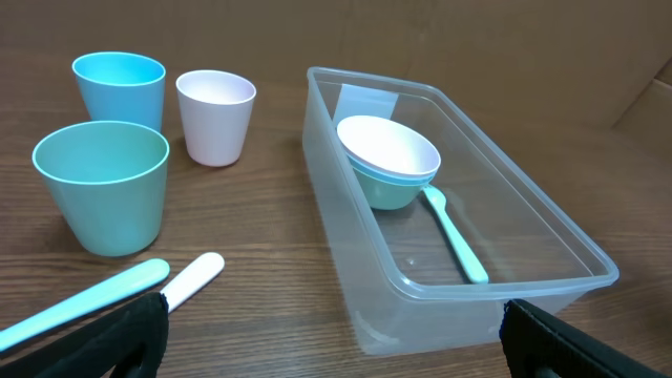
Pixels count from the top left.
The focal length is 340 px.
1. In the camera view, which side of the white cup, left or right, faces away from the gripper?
left
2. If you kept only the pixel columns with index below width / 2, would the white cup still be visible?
yes
